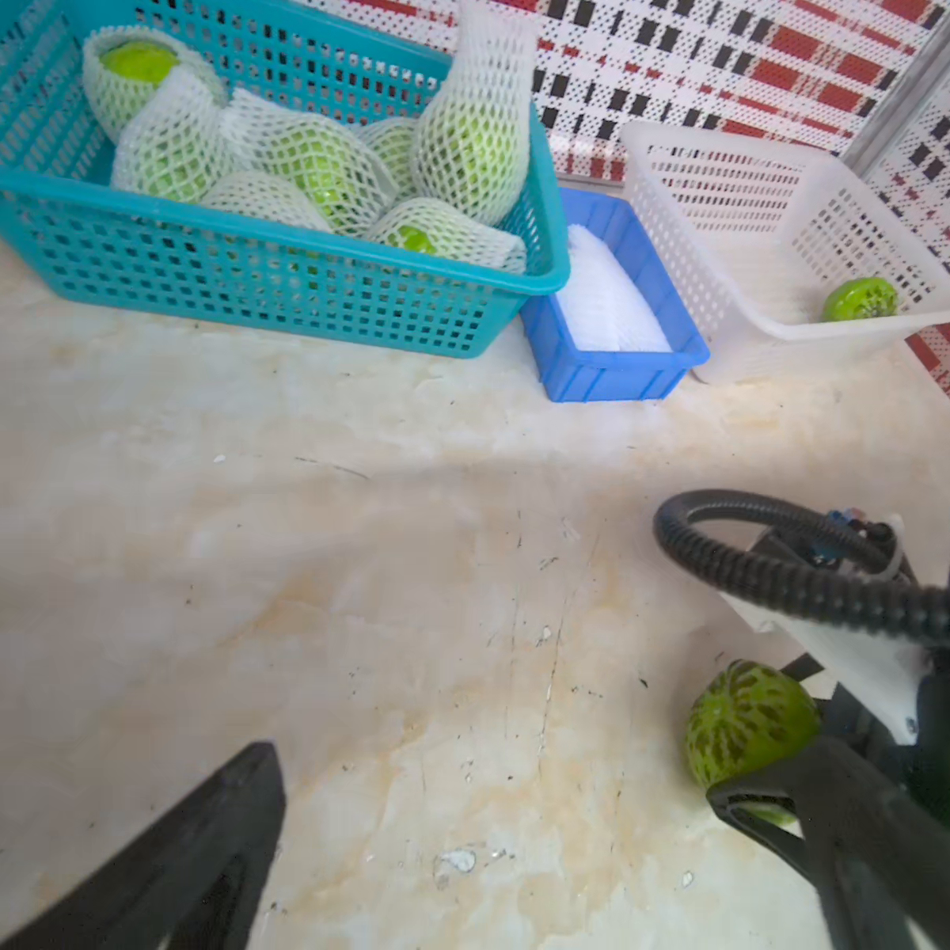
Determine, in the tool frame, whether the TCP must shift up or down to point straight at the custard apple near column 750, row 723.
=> Move down.
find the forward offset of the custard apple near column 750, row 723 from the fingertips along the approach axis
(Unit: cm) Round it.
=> 13 cm or so.
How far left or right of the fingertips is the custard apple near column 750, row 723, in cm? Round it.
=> Around 11 cm right.
